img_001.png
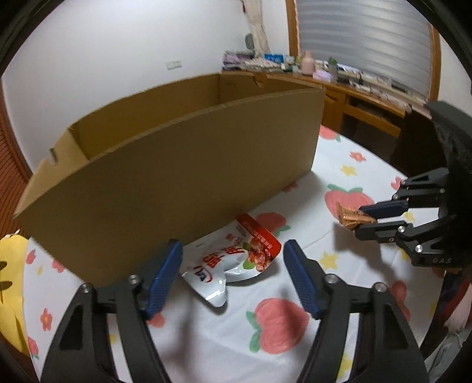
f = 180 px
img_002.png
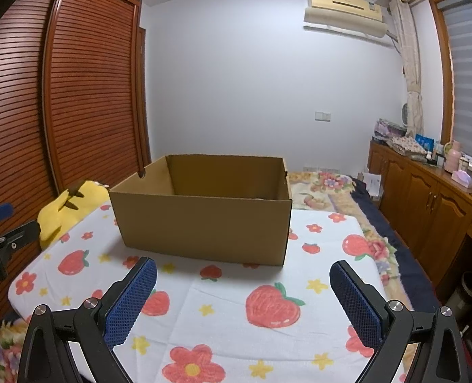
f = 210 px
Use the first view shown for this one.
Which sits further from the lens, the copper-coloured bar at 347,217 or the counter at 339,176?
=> The counter
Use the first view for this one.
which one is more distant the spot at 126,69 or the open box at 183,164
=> The spot at 126,69
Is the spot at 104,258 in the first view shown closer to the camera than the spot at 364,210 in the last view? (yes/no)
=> Yes
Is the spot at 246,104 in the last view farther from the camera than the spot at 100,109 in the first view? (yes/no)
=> Yes
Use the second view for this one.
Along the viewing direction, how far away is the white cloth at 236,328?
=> 22.2 cm
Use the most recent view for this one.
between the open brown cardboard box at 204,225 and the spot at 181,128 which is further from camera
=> The spot at 181,128
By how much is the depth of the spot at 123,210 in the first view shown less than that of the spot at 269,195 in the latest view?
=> 41.8 cm
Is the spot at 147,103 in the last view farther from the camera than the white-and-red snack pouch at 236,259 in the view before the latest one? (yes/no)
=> Yes
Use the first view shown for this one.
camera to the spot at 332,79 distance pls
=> 108.1 cm
